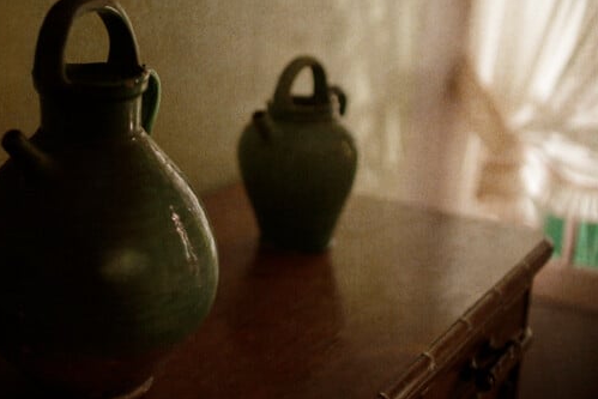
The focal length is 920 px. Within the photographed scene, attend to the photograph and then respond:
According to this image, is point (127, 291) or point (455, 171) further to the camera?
point (455, 171)

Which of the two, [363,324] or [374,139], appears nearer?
[363,324]

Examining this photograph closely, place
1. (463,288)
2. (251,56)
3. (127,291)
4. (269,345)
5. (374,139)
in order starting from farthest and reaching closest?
(374,139), (251,56), (463,288), (269,345), (127,291)

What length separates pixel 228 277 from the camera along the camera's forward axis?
126 cm

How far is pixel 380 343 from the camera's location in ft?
3.66

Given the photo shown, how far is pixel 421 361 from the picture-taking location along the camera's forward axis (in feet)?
3.55

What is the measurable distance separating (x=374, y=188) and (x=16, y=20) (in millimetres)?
1256

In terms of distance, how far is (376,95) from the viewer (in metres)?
2.18

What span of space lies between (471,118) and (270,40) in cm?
85

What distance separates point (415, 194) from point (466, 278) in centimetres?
116

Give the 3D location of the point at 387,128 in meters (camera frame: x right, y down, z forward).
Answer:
(0.22, -0.17, 2.27)

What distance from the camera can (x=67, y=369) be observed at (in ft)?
2.81

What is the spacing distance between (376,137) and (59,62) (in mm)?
1466

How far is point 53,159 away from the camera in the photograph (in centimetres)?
83

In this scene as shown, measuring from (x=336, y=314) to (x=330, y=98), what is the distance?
322mm

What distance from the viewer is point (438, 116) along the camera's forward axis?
2.45m

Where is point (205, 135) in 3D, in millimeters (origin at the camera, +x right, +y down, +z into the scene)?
(-161, -109, 1576)

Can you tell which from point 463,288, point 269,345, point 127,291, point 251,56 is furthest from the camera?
point 251,56

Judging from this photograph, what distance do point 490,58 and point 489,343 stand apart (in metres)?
1.21

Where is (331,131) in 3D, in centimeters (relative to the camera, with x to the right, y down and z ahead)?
(5, -10, 130)

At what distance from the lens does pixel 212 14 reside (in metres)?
1.53

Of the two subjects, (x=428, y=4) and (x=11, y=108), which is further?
(x=428, y=4)

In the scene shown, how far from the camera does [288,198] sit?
1305mm
